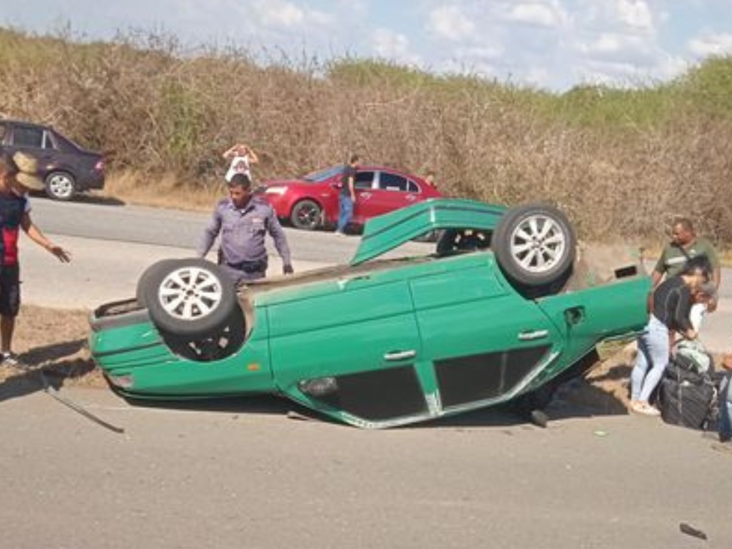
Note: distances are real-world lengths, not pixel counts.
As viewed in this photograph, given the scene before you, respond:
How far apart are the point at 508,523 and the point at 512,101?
25.3m

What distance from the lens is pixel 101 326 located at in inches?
270

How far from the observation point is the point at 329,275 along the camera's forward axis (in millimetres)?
7519

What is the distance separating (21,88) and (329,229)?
10.00m

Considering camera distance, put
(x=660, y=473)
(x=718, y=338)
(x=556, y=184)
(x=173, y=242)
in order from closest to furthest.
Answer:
(x=660, y=473), (x=718, y=338), (x=173, y=242), (x=556, y=184)

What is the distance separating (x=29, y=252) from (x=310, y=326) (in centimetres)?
757

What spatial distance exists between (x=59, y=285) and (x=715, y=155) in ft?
74.2

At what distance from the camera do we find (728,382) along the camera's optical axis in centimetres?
748

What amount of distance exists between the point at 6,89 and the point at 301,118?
7.70 metres

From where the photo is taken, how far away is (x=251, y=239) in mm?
8168

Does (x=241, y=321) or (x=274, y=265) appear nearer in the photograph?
(x=241, y=321)

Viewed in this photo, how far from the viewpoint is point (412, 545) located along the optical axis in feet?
16.2

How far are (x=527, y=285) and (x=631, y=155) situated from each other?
22685 mm

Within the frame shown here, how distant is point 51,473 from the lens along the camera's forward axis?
5.33 m

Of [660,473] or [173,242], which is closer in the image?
[660,473]

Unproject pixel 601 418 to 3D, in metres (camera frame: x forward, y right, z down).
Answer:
(8.13, 1.82, 1.11)

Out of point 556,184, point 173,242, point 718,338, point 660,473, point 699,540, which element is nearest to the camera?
point 699,540

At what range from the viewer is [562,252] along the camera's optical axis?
699cm

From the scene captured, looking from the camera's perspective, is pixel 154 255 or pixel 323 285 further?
pixel 154 255

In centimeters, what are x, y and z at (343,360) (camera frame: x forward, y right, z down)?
(663, -14, 55)

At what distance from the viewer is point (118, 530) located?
15.4ft

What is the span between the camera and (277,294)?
6781 millimetres

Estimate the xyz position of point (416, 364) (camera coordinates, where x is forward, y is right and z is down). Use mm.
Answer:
(6725, 321, 576)
